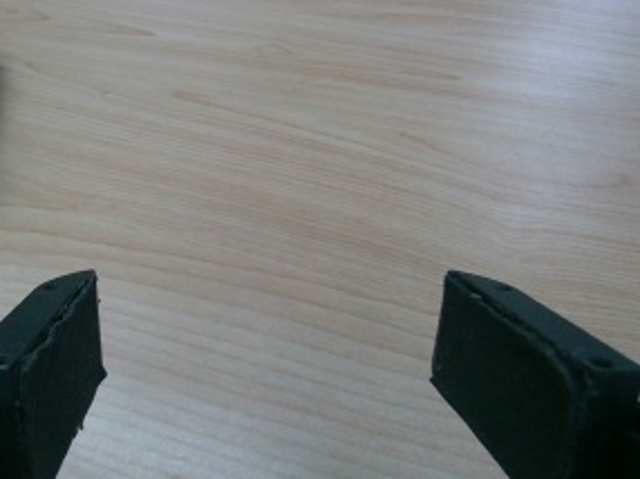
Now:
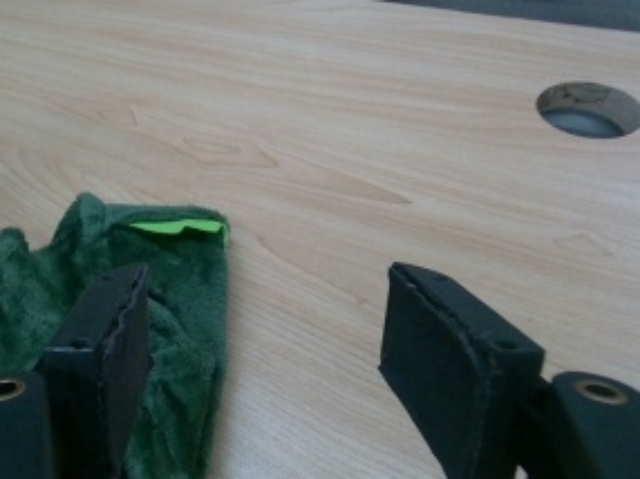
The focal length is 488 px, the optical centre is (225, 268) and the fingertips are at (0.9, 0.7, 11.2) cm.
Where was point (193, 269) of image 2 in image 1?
out of view
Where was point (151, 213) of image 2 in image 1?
out of view
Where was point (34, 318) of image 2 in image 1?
out of view
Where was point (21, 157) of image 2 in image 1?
out of view
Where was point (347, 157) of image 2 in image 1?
[109, 11]
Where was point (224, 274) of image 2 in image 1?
out of view
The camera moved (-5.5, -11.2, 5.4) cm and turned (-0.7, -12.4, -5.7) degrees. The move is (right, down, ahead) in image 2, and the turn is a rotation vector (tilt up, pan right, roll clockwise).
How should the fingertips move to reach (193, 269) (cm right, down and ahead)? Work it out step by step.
Same point in image 1: out of view, so can't triangulate
Depth by eye ≈ 20.0 cm
Right of the camera = (x − centre x) × depth ÷ focal length = (193 − 225) × 20.0 ÷ 488 = -1.3 cm
Down from the camera = (y − centre y) × depth ÷ focal length = (269 − 268) × 20.0 ÷ 488 = 0.0 cm
From the fingertips = (right, down, depth) − fingertips = (-1.3, 0.0, 20.0) − (0.9, 0.7, 11.2) = (-2.2, -0.7, 8.8) cm
If I closed now, would that point be between the fingertips? no
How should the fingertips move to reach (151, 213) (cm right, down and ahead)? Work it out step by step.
Same point in image 1: out of view, so can't triangulate
Depth by eye ≈ 21.4 cm
Right of the camera = (x − centre x) × depth ÷ focal length = (151 − 225) × 21.4 ÷ 488 = -3.2 cm
Down from the camera = (y − centre y) × depth ÷ focal length = (213 − 268) × 21.4 ÷ 488 = -2.4 cm
From the fingertips = (right, down, depth) − fingertips = (-3.2, -2.4, 21.4) − (0.9, 0.7, 11.2) = (-4.1, -3.1, 10.2) cm
If I closed now, would that point be between the fingertips? no
